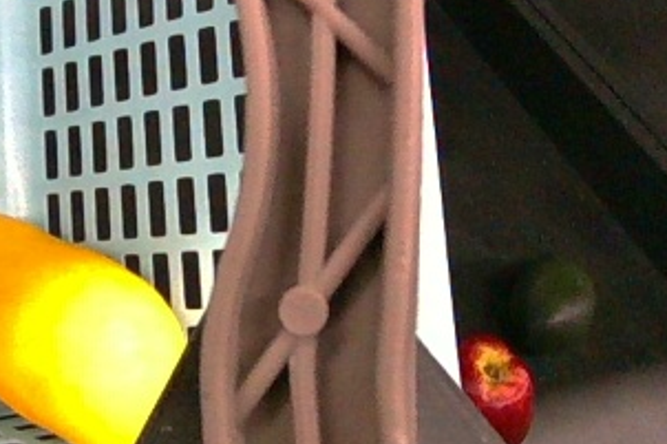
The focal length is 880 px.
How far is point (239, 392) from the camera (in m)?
0.07
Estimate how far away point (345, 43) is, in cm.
7.2
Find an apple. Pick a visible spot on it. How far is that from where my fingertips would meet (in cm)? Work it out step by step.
Where the fingertips would meet: at (296, 280), depth ≈ 10.2 cm
Apple: at (500, 385), depth ≈ 58.9 cm
Forward = object depth − fingertip depth = 58.9 − 10.2 = 48.7 cm
Right of the fingertips ≈ 18.6 cm
Down from the fingertips ≈ 15.9 cm
Total distance = √(forward² + right² + down²) = √(48.7² + 18.6² + 15.9²) = 54.5 cm
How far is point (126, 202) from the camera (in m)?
0.34
